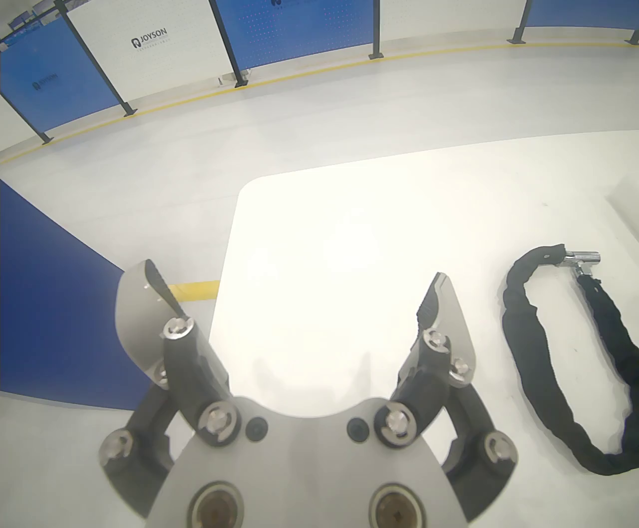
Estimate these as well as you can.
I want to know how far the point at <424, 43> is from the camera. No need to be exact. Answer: Along the camera's viewing axis, the point at <424, 43> is 2.3 m out.
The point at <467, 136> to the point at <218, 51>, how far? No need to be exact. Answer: The real-world distance between the point at <467, 136> and the point at <218, 51> is approximately 2.5 m.
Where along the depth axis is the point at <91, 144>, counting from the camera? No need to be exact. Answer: Looking through the camera, the point at <91, 144> is about 2.6 m away.
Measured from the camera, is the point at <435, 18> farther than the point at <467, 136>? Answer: yes
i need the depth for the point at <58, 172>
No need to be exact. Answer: The distance from the camera to the point at <58, 172> is 2.4 m.
